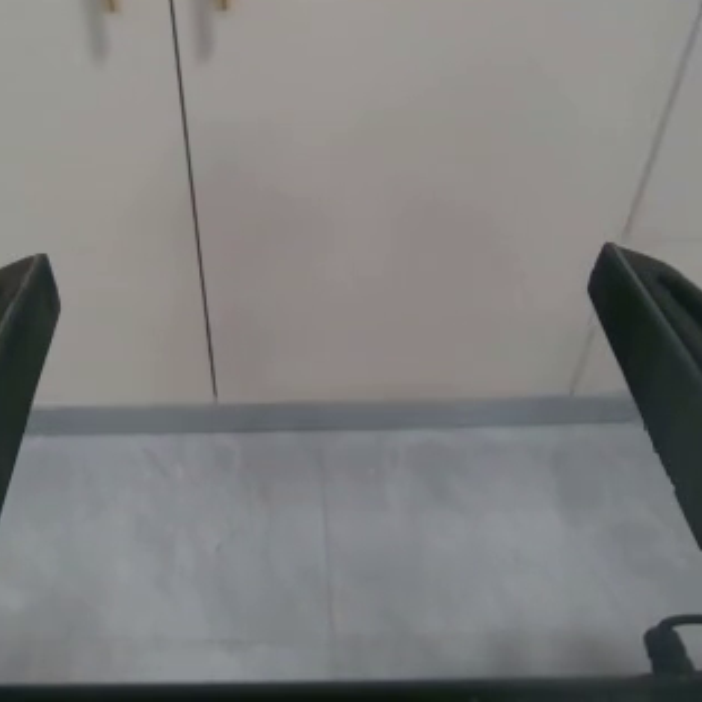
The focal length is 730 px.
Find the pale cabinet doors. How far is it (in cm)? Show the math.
Location: (411, 119)
Edge pixels: (191, 148), (644, 148)
Size in the image = 644 - 191 = 453 px
Actual size ≈ 40.7 cm
Depth = focal length · actual size / size in the image = 730 · 40.7 / 453 = 65.6 cm
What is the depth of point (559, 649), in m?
0.735
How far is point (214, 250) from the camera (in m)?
0.713
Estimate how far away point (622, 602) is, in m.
0.774
